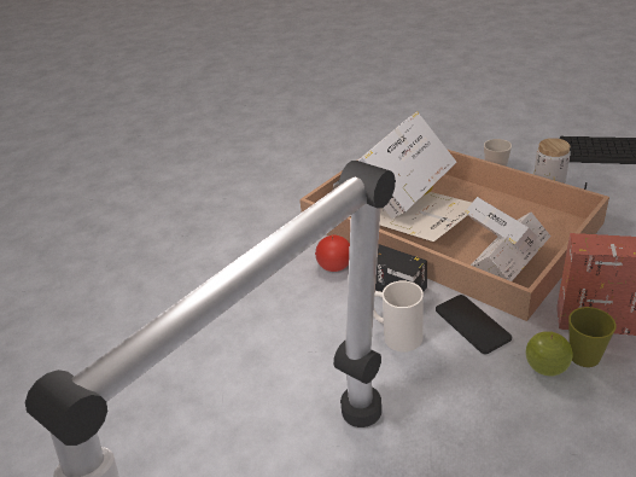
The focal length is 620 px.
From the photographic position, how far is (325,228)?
0.79 metres

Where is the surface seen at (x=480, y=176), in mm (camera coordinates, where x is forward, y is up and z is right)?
(1601, 160, 424)

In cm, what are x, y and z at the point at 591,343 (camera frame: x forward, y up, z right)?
(105.8, -18.2, 47.5)

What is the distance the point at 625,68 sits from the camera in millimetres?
2134

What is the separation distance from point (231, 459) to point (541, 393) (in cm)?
54.4

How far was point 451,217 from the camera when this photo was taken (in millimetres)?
1426

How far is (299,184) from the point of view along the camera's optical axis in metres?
1.71

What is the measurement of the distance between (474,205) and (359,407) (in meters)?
0.58

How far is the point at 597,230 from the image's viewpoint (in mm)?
1416

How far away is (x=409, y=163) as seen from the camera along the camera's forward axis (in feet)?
4.70

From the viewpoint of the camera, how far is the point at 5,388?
47.73 inches

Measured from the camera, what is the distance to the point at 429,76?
223.0cm

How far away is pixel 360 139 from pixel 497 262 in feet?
2.56

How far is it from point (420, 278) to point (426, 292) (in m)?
0.05

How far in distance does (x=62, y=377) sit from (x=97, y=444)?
79 mm

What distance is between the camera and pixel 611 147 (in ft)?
5.51

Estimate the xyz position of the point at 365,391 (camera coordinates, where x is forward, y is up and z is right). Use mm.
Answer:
(1021, -253, 78)

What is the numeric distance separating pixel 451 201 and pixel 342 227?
0.923 feet
